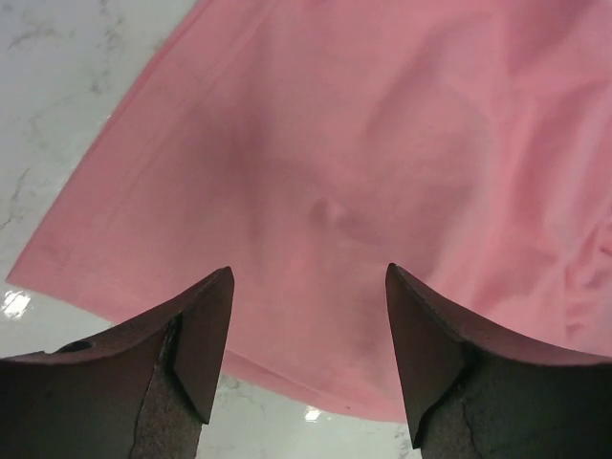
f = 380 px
the spot at (110, 192) observed depth (mm): 174
depth of the spot at (442, 385) (mm): 86
the spot at (545, 331) depth value (mm): 297
range to the spot at (159, 378) (mm): 79
